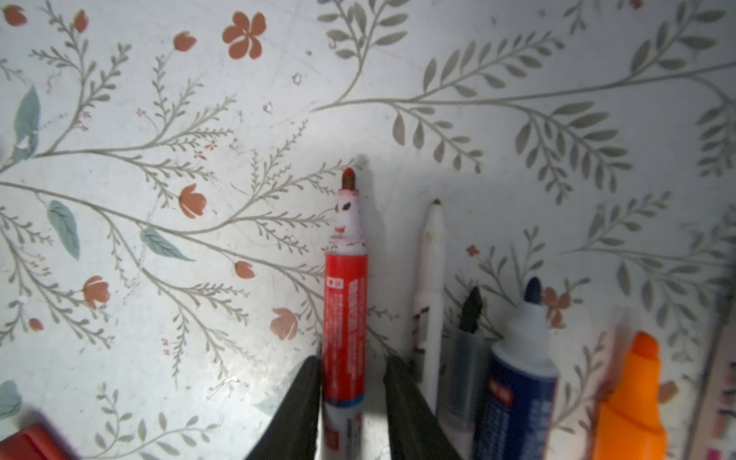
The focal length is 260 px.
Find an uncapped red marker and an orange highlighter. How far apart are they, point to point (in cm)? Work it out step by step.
Uncapped red marker: at (344, 303), depth ~ 8.1 cm
Orange highlighter: at (634, 397), depth ~ 8.1 cm
Offset across the image ~ 9.6 cm
Depth offset = 8.1 - 8.1 = 0.0 cm
Total distance = sqrt(offset across the image**2 + depth offset**2) = sqrt(9.6**2 + 0.0**2) = 9.6 cm
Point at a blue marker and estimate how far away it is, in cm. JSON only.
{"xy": [518, 378], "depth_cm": 7.7}
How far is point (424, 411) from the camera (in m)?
0.07
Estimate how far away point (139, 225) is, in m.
0.10
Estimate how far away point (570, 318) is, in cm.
9.1
